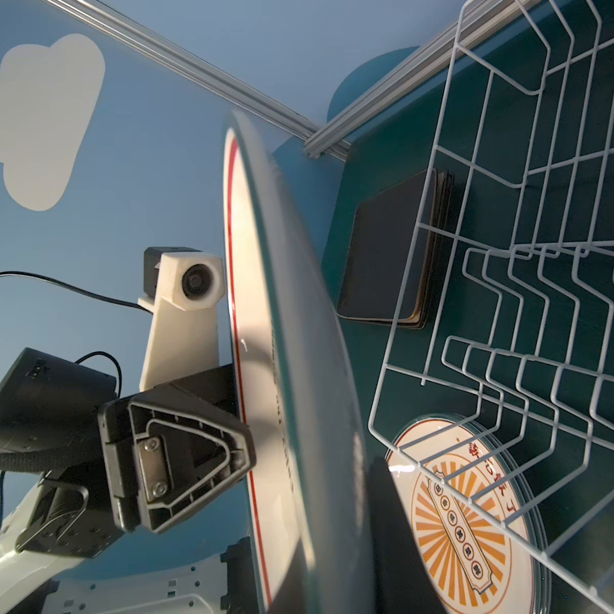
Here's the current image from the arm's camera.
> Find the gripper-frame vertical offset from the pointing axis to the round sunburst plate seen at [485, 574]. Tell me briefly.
Move the gripper 28.0 centimeters down.
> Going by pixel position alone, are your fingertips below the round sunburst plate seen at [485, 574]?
No.
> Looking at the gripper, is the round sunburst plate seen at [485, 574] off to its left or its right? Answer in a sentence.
Relative to the gripper, the round sunburst plate seen at [485, 574] is on the right.
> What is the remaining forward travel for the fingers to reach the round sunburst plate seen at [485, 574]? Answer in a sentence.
The forward offset of the round sunburst plate seen at [485, 574] from the gripper's fingertips along the gripper's pointing direction is 10.5 centimeters.
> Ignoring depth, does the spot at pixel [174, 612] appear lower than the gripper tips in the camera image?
Yes.
